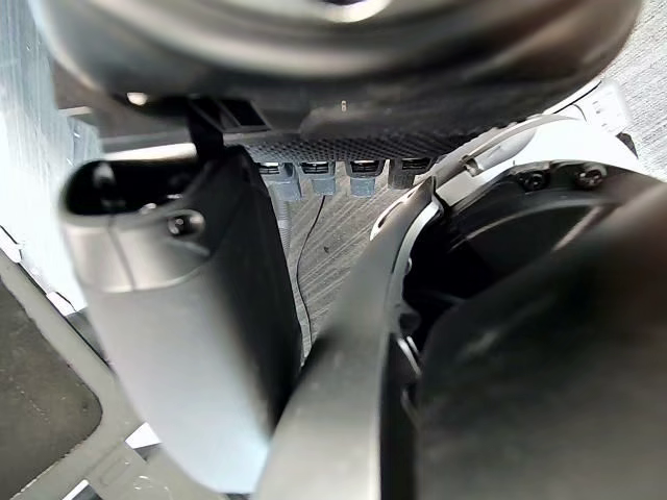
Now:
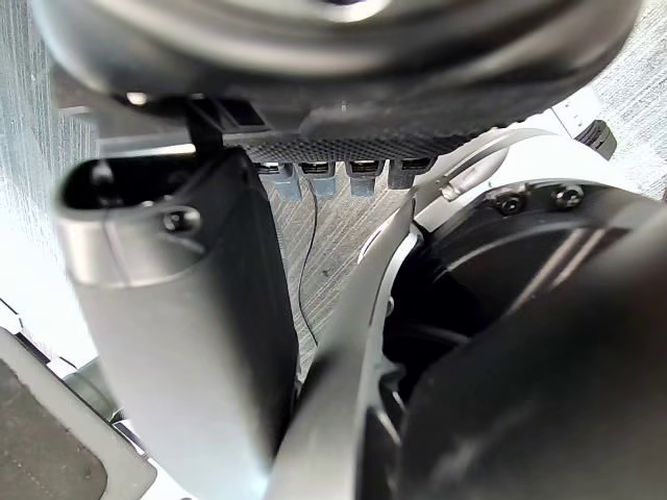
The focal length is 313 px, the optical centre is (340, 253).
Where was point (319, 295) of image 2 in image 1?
[317, 270]
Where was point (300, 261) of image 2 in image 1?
[303, 234]
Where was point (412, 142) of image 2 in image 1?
on the gripper
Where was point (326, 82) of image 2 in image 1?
on the gripper
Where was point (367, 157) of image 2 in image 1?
on the gripper
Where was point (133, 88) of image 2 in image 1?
on the gripper
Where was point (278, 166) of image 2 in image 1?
on the gripper
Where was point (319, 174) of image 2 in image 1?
on the gripper
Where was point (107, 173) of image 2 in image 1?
on the gripper
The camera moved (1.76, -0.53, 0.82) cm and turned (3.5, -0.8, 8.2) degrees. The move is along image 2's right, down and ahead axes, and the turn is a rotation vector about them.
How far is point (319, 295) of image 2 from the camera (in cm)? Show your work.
Match in image 1: (317, 270)
Lens distortion: small
Without the rotation = (317, 270) rotated by (-3.5, 0.8, -8.2) degrees = (325, 292)
Disparity in x = 325 - 319 = 6 px, too small to triangulate
Estimated depth ≈ 93.2 cm
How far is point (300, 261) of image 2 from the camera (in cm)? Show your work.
Match in image 1: (303, 234)
Lens distortion: small
Without the rotation = (303, 234) rotated by (-3.5, 0.8, -8.2) degrees = (306, 258)
Disparity in x = 306 - 300 = 6 px, too small to triangulate
Estimated depth ≈ 89.5 cm
